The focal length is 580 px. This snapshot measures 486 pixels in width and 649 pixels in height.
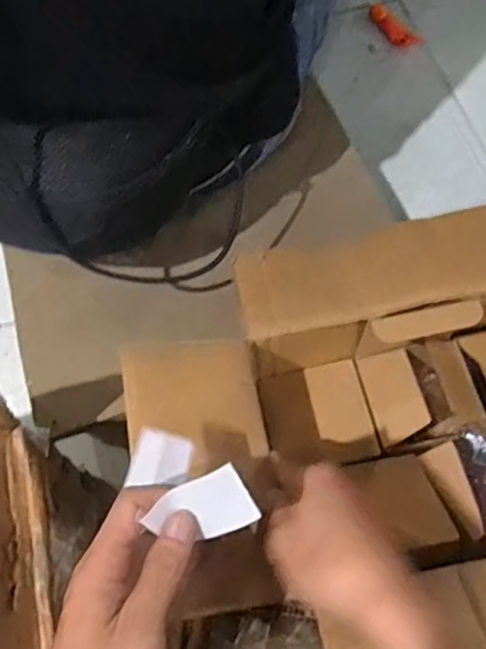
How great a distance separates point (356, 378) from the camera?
540 mm

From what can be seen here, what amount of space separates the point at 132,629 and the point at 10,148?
33.9 cm

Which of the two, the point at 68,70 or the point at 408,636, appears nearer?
the point at 408,636

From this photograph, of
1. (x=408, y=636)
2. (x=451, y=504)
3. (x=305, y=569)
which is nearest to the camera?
(x=408, y=636)

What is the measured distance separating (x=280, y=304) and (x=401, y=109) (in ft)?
1.402

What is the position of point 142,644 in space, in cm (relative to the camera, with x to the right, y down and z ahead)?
(-4.5, 14.5, 26.4)

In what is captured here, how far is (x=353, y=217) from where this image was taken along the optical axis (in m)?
0.615

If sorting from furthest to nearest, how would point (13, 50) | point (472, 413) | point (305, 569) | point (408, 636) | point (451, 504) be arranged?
point (472, 413) → point (451, 504) → point (13, 50) → point (305, 569) → point (408, 636)

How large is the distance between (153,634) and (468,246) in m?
0.408

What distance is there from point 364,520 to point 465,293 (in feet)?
0.812

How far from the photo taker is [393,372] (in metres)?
0.533

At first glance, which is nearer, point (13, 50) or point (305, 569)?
point (305, 569)

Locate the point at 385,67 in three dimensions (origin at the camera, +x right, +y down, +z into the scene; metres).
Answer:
(0.199, -0.358, 0.812)

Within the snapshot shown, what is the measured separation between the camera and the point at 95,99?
0.444 meters

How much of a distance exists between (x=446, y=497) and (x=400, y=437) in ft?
0.214

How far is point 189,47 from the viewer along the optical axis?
45.2 cm

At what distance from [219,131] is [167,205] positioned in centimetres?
7.8

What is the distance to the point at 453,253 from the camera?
51.6 cm

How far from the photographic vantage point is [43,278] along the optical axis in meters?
0.594

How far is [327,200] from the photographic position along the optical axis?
2.044ft

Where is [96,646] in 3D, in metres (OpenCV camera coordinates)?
(-0.066, 0.144, 0.261)

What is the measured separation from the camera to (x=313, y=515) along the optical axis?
32.9cm

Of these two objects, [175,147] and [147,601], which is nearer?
[147,601]
